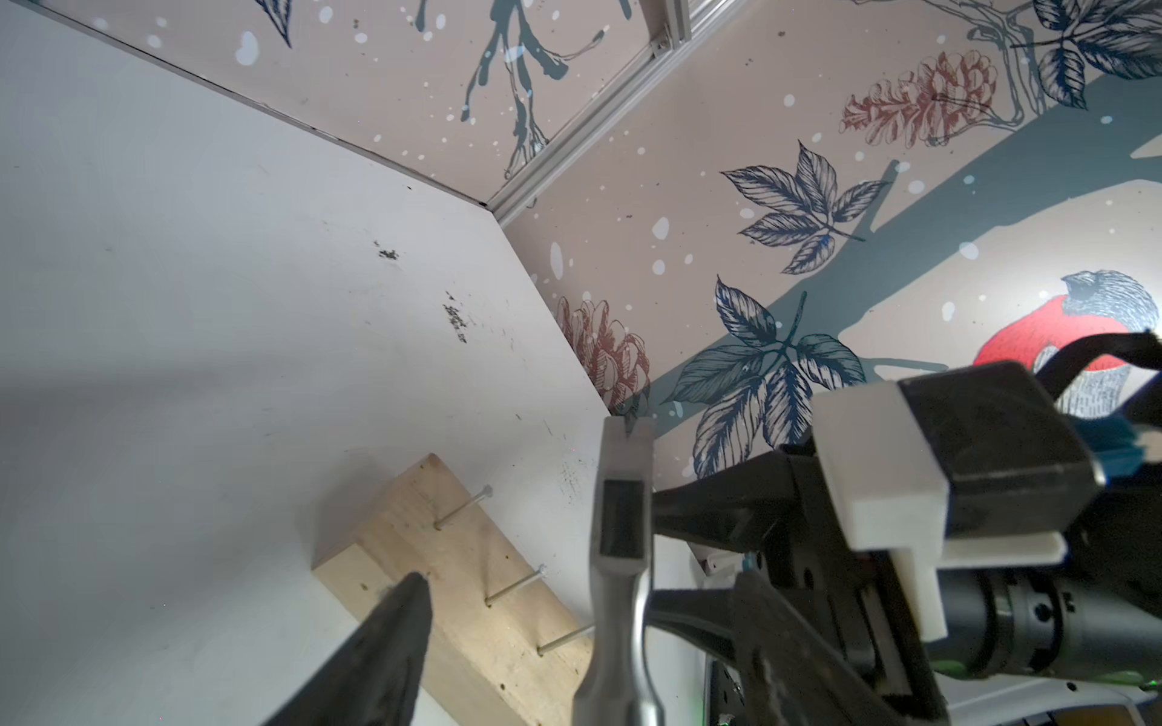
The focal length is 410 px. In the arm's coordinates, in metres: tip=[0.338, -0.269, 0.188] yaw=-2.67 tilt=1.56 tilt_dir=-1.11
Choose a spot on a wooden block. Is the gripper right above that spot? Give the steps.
Wooden block: pixel (454, 564)
Going straight down, the gripper lands: below the image
Error right in the image ≈ 0.048 m
Error up in the image ≈ 0.096 m
Image right, in the arm's axes = (cos(yaw), sin(yaw)) = (cos(-2.67), sin(-2.67)) = (-0.891, -0.454)
Image up, in the arm's axes = (-sin(yaw), cos(yaw)) = (0.454, -0.891)
Move = error right · image right + error up · image up = 0.048 · (-0.891, -0.454) + 0.096 · (0.454, -0.891) = (0.001, -0.107) m
Target = tip + move = (0.338, -0.269) + (0.001, -0.107) = (0.339, -0.376) m
Length of the move = √(0.001² + (-0.107)²) = 0.107 m
Lined up (within 0.02 m)? 0.107 ≥ 0.02, so no
